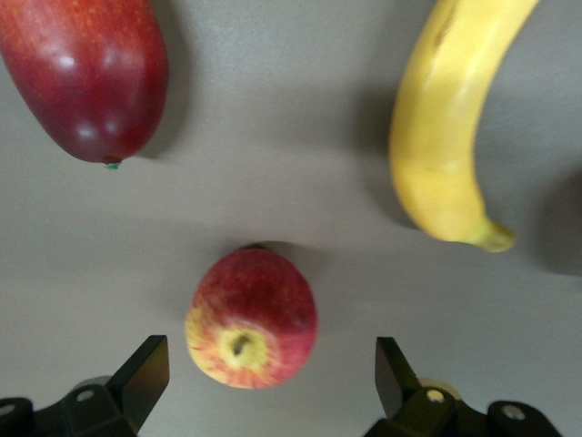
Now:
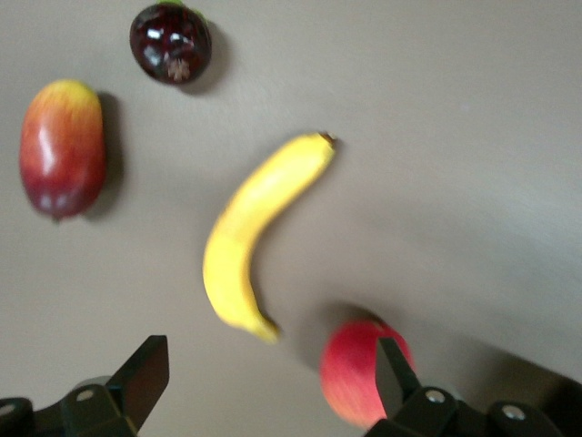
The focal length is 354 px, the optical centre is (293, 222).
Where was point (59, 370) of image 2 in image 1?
[177, 389]
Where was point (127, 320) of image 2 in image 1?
hidden
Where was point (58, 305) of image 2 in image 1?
[146, 307]
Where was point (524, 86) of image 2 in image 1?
out of view
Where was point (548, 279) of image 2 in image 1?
out of view
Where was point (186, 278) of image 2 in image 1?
[341, 202]
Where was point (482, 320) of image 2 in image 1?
out of view
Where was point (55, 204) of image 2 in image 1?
[103, 131]
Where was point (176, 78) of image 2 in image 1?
out of view
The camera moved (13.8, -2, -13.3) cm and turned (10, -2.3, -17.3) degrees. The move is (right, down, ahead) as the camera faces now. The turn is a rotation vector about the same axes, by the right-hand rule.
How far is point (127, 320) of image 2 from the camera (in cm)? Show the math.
Same point in image 1: hidden, so can't triangulate
Depth by eye ≈ 36.2 cm
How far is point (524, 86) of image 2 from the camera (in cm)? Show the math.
Same point in image 1: out of view, so can't triangulate
Depth by eye ≈ 26.8 cm
